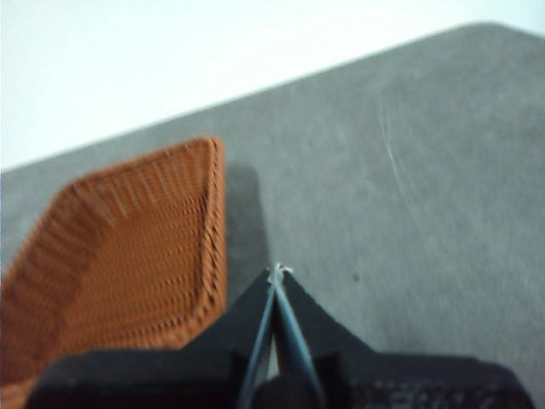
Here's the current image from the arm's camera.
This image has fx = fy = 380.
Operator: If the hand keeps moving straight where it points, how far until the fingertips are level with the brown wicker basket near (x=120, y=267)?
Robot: around 21.4 cm
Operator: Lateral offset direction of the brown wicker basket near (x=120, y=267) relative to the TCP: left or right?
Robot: left
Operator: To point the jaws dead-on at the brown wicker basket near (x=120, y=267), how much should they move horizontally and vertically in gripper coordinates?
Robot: left 15.5 cm, down 12.3 cm
